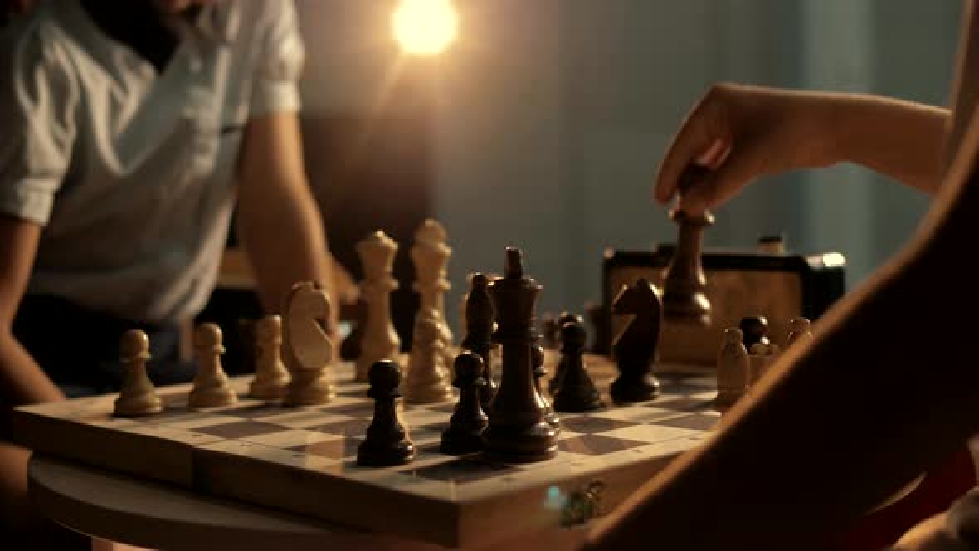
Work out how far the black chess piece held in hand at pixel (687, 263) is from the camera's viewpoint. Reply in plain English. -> I'd say 100.6 centimetres.
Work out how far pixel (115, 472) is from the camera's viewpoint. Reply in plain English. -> 85.3 centimetres or so.
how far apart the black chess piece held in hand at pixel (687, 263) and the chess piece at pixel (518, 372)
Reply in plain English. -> Approximately 23.7 centimetres.
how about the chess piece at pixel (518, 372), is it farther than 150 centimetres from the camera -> no
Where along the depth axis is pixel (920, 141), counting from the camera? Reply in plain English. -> I'd estimate 96.0 centimetres.
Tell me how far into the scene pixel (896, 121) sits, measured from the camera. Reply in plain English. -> Looks like 97.3 centimetres.
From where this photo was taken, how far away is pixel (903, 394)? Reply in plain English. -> Estimated at 62.8 centimetres.
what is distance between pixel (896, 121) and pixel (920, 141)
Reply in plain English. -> Close to 2.1 centimetres.
